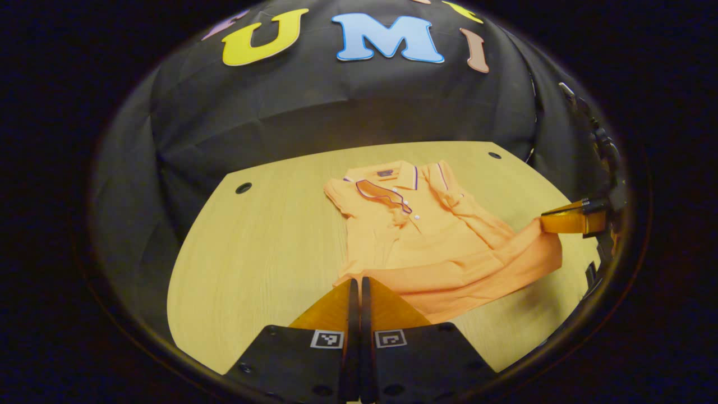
farther object (the collar @ (387,180) | the orange polo shirt @ (426,235)): collar
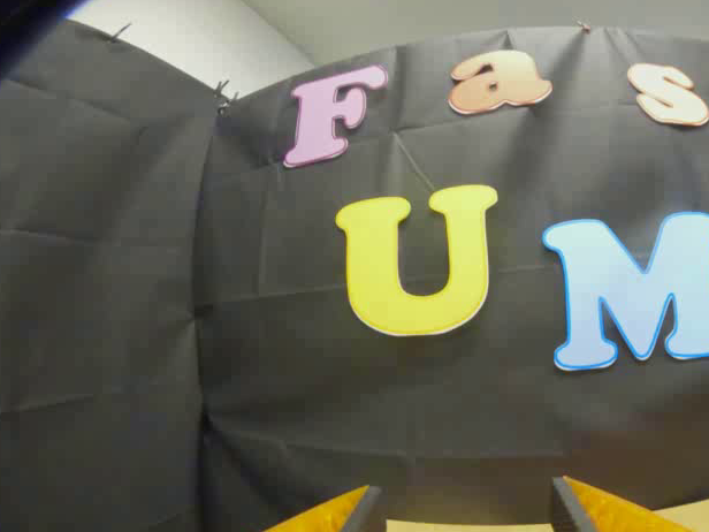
farther object (the point at (292,122) | the point at (533,115)): point at (292,122)
